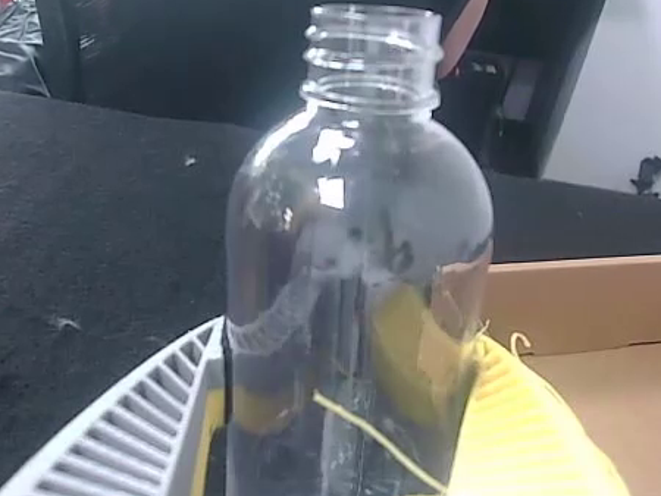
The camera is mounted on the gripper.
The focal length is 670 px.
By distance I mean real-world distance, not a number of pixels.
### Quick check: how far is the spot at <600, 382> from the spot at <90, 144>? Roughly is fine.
distance from the spot at <600, 382> to the spot at <90, 144> is roughly 314 millimetres

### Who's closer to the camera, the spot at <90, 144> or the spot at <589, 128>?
Between the spot at <90, 144> and the spot at <589, 128>, the one more in the foreground is the spot at <90, 144>.

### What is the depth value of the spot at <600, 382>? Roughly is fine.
In camera coordinates, the spot at <600, 382> has a depth of 303 millimetres.

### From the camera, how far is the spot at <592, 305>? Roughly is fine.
The spot at <592, 305> is at a depth of 303 millimetres.

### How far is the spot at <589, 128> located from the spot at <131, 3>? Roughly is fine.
The real-world distance between the spot at <589, 128> and the spot at <131, 3> is approximately 1600 millimetres.

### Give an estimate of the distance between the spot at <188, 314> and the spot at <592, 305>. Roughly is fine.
In the real scene, the spot at <188, 314> and the spot at <592, 305> are separated by 180 millimetres, point to point.

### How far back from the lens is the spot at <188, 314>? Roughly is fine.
Seen from the camera, the spot at <188, 314> lies at a depth of 301 millimetres.

